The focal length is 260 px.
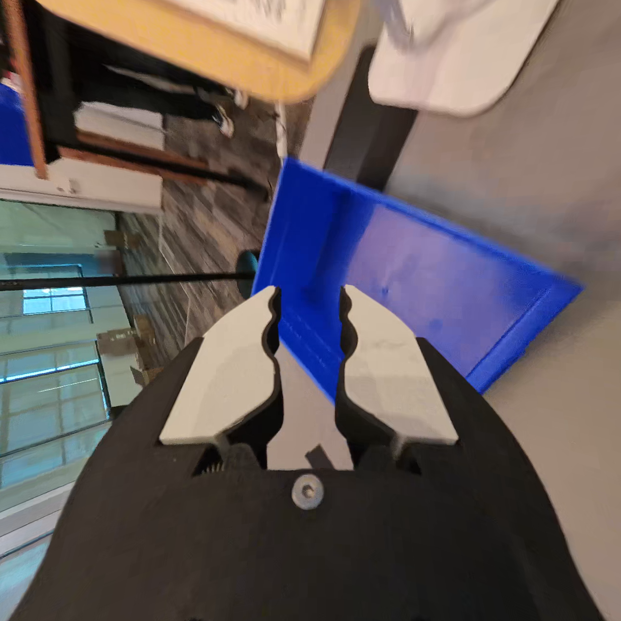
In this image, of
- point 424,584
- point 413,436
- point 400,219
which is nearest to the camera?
point 424,584

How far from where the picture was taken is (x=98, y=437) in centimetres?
442.9

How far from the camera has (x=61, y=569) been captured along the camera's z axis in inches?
1.68

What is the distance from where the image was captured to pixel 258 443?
73mm

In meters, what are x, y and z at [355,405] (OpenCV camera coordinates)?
(0.012, 0.025, 0.069)

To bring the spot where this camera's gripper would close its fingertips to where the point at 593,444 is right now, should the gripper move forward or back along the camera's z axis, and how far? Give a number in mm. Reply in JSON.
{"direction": "forward", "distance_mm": 73}

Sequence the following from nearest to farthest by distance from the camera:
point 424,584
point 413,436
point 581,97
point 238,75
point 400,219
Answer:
point 424,584 < point 413,436 < point 238,75 < point 581,97 < point 400,219

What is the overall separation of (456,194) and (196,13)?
0.25m

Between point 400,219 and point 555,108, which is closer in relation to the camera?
point 555,108

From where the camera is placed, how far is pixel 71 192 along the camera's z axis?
2926 mm

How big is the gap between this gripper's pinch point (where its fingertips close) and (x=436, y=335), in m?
0.22

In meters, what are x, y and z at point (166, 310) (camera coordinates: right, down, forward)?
(-2.197, 0.007, 3.981)

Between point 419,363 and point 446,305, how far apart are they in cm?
23.7

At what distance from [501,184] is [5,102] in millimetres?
1490

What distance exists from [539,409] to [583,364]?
5.4 cm

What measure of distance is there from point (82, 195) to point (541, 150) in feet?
13.56

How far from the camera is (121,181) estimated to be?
3.12m

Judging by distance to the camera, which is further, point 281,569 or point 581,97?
point 581,97

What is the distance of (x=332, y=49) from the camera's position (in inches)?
6.56

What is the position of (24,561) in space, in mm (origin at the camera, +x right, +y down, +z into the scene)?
(-3486, 3057, 3171)

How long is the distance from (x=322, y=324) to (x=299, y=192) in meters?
0.19

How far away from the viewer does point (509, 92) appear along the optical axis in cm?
22.8

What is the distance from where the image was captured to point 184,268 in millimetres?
3133

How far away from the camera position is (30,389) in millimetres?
4591

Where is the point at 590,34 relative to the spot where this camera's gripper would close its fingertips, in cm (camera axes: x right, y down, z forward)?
(20.5, -19.1, 4.8)

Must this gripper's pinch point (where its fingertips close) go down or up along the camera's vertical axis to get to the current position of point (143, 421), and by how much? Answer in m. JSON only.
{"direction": "down", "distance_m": 0.038}
